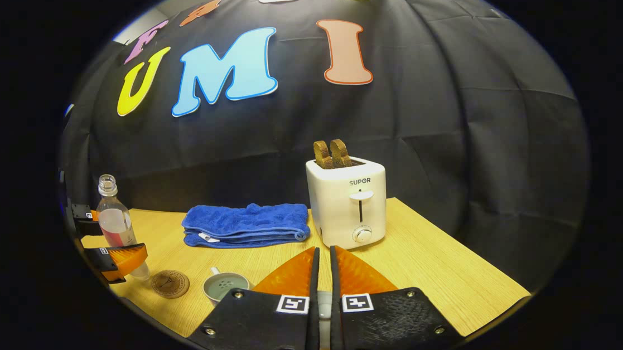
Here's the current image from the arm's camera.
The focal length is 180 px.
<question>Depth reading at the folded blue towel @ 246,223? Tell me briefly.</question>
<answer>In camera coordinates, the folded blue towel @ 246,223 has a depth of 39.3 cm.</answer>
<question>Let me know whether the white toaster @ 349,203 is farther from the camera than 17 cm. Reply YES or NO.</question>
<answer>YES</answer>
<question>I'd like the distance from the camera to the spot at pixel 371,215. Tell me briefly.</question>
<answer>The spot at pixel 371,215 has a depth from the camera of 27.9 cm.</answer>
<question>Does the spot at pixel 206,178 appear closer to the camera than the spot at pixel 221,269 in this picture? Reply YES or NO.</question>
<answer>NO</answer>
